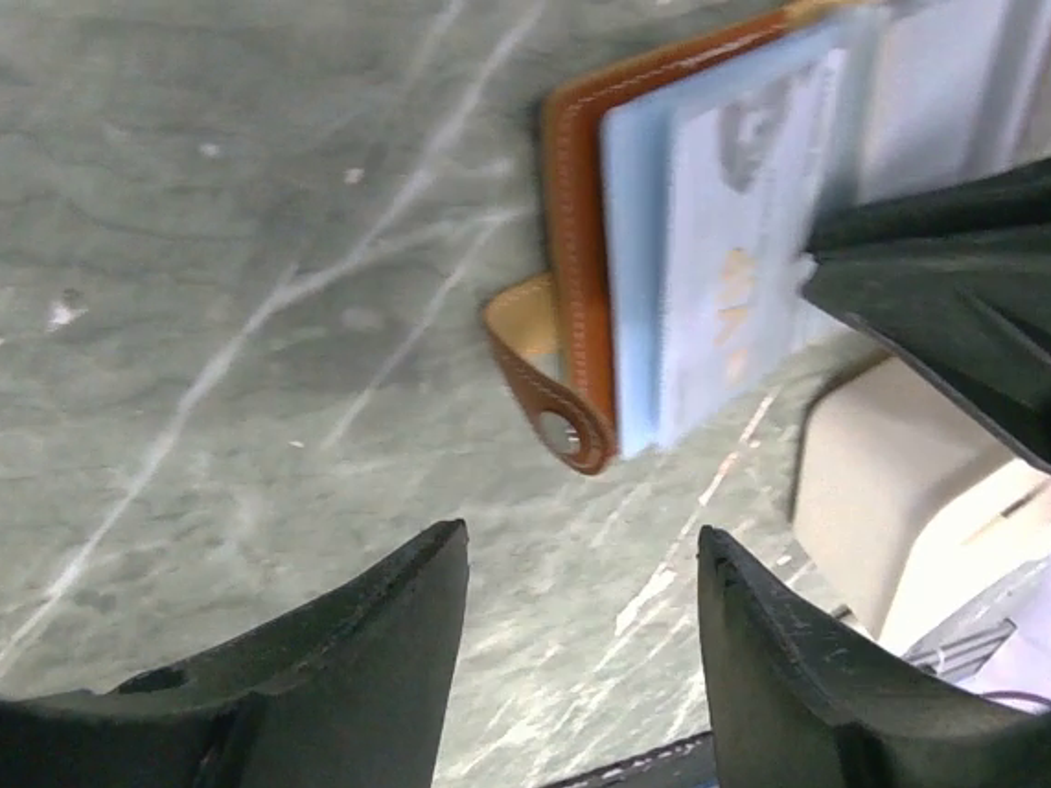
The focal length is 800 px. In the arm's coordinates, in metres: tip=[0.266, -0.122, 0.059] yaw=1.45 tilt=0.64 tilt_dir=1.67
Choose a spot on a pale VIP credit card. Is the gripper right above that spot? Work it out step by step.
Pale VIP credit card: at (748, 148)
Spot straight below the gripper: (451, 393)
Offset right in the image ≈ 0.066 m
Offset up in the image ≈ 0.048 m
Image right, in the arm's axes = (cos(yaw), sin(yaw)) = (cos(1.45), sin(1.45)) = (0.121, 0.993)
Image up, in the arm's axes = (-sin(yaw), cos(yaw)) = (-0.993, 0.121)
Move = offset right * image right + offset up * image up = 0.066 * (0.121, 0.993) + 0.048 * (-0.993, 0.121) = (-0.040, 0.071) m
Goal = tip + move = (0.266, -0.122) + (-0.040, 0.071) = (0.226, -0.051) m
Length of the move = sqrt((-0.040)^2 + 0.071^2) = 0.081 m
Lined up (within 0.02 m)? 0.081 >= 0.02, so no
